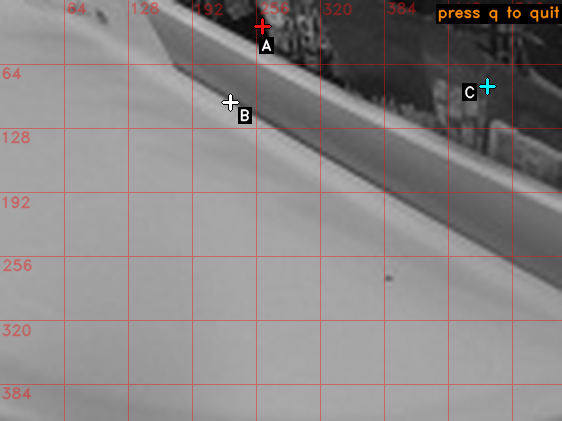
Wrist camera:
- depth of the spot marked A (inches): 7.1
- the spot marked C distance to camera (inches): 4.7
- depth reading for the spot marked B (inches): 7.3
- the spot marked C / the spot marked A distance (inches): 2.8
